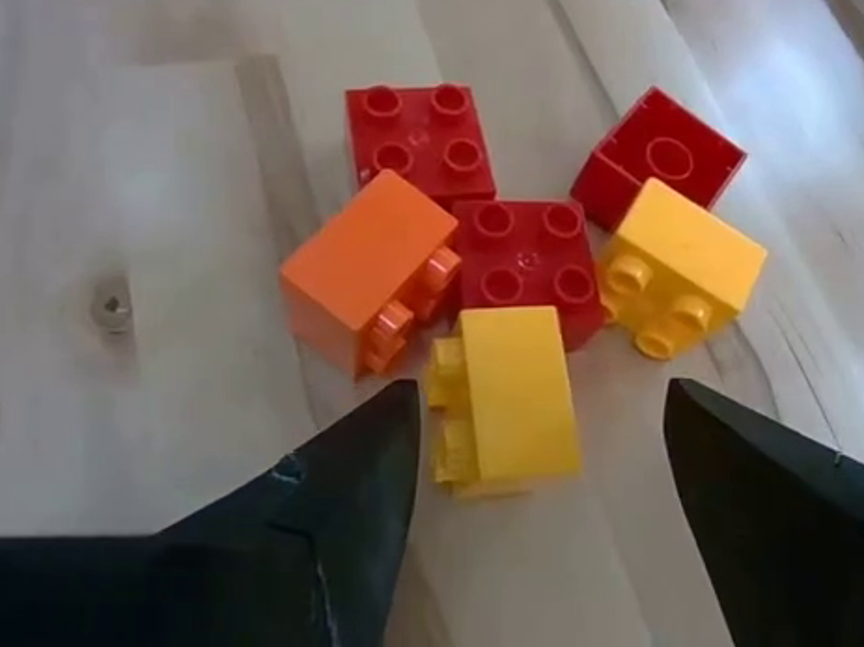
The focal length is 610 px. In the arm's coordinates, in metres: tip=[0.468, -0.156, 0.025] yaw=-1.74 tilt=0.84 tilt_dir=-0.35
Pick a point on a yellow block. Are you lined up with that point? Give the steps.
Yellow block: at (682, 263)
Where the gripper would land, going straight down: (556, 413)
Gap right in the image ≈ 0.030 m
Gap up in the image ≈ 0.034 m
Image right, in the arm's axes = (cos(yaw), sin(yaw)) = (cos(-1.74), sin(-1.74)) = (-0.168, -0.986)
Image up, in the arm's axes = (-sin(yaw), cos(yaw)) = (0.986, -0.168)
Move = gap right * image right + gap up * image up = 0.030 * (-0.168, -0.986) + 0.034 * (0.986, -0.168) = (0.028, -0.035) m
Target = tip + move = (0.468, -0.156) + (0.028, -0.035) = (0.496, -0.191) m
Distance to move = sqrt(0.028^2 + (-0.035)^2) = 0.045 m
Lined up (within 0.02 m)? 0.045 >= 0.02, so no
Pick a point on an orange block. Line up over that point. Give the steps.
Orange block: at (366, 275)
Where the gripper would land, going straight down: (556, 413)
Gap right in the image ≈ -0.035 m
Gap up in the image ≈ 0.023 m
Image right, in the arm's axes = (cos(yaw), sin(yaw)) = (cos(-1.74), sin(-1.74)) = (-0.168, -0.986)
Image up, in the arm's axes = (-sin(yaw), cos(yaw)) = (0.986, -0.168)
Move = gap right * image right + gap up * image up = -0.035 * (-0.168, -0.986) + 0.023 * (0.986, -0.168) = (0.029, 0.031) m
Target = tip + move = (0.468, -0.156) + (0.029, 0.031) = (0.497, -0.125) m
Distance to move = sqrt(0.029^2 + 0.031^2) = 0.042 m
Lined up already (within 0.02 m)? 0.042 >= 0.02, so no
